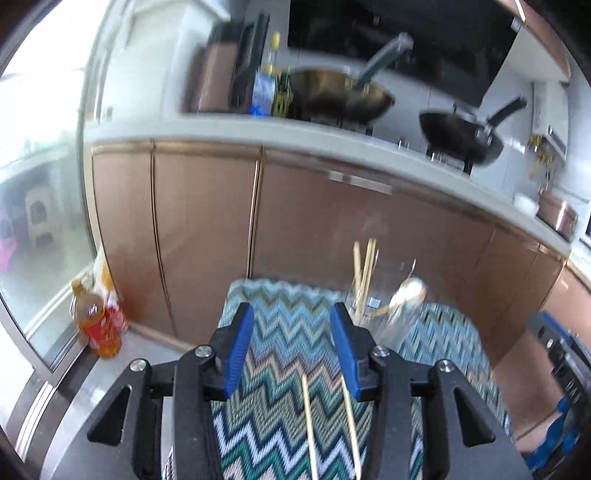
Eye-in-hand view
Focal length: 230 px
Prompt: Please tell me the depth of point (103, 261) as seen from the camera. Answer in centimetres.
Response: 58.8 cm

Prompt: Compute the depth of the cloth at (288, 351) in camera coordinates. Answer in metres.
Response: 0.355 m

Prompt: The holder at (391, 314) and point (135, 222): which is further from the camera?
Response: point (135, 222)

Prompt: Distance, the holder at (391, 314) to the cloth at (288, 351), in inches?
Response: 7.1 in

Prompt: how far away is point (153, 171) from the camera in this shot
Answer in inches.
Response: 16.7 in

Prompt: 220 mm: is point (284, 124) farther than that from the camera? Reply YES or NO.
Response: YES

